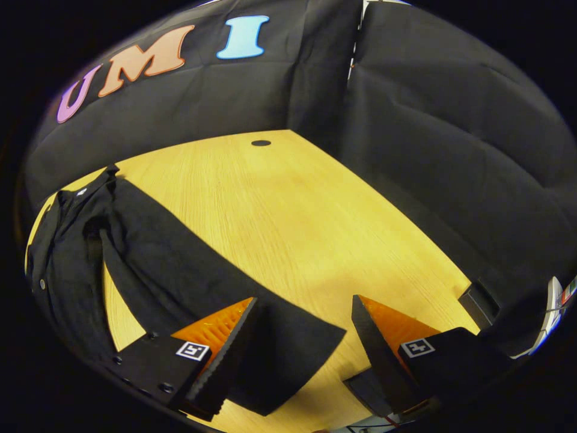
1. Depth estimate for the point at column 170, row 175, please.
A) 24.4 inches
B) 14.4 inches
B) 14.4 inches
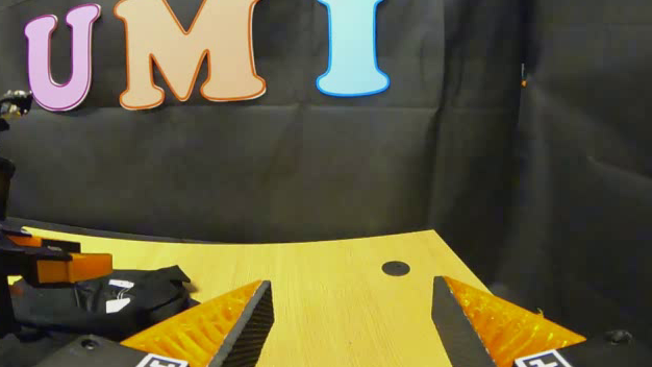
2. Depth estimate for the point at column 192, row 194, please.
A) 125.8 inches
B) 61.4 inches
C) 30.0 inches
C) 30.0 inches
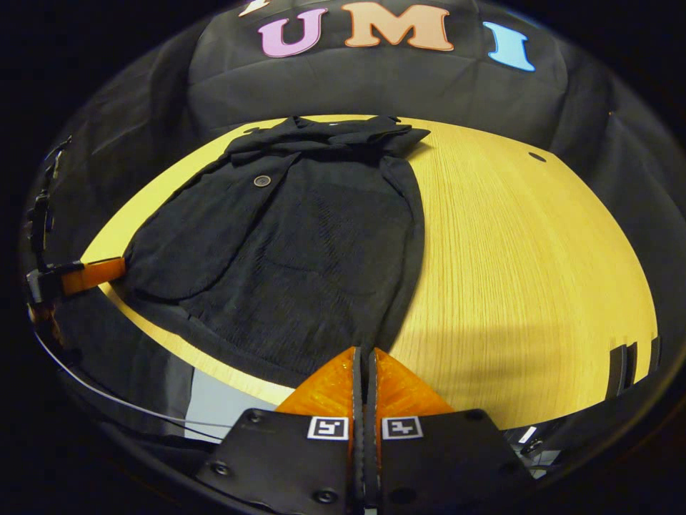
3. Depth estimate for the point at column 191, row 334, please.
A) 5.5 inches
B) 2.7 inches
A) 5.5 inches
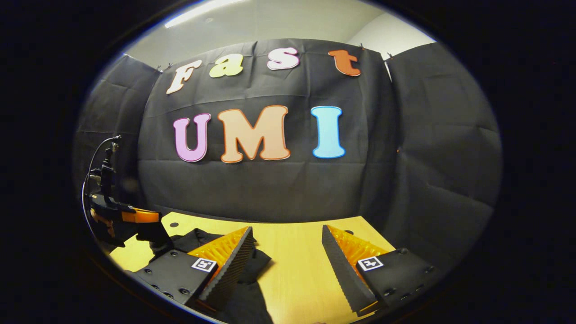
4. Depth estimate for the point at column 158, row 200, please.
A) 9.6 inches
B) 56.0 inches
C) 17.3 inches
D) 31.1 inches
D) 31.1 inches
